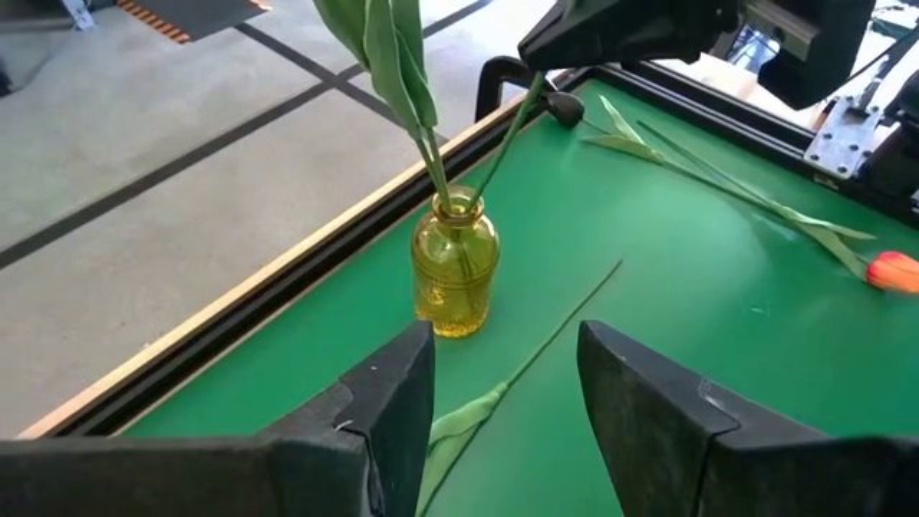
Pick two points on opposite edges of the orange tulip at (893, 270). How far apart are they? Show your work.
Physical span: about 3.5 cm
Opposite edges: (891, 288), (897, 252)
Span in the image = sqrt((897 - 891)^2 + (288 - 252)^2) = 36 px
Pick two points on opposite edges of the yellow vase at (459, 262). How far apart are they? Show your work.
Physical span: about 6.0 cm
Opposite edges: (412, 262), (497, 262)
Span in the image = 497 - 412 = 85 px
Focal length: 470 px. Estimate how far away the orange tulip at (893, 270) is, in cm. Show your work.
Depth = focal length * physical span / span in the image = 470 * 3.5 / 36 = 45.7 cm
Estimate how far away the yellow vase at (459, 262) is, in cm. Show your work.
Depth = focal length * physical span / span in the image = 470 * 6.0 / 85 = 33.2 cm
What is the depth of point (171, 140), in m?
1.737
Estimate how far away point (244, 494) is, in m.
0.036
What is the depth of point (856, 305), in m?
0.429
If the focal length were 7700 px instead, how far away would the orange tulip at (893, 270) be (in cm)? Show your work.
Depth = focal length * physical span / span in the image = 7700 * 3.5 / 36 = 748.6 cm
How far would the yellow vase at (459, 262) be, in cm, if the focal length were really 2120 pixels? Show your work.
Depth = focal length * physical span / span in the image = 2120 * 6.0 / 85 = 149.6 cm
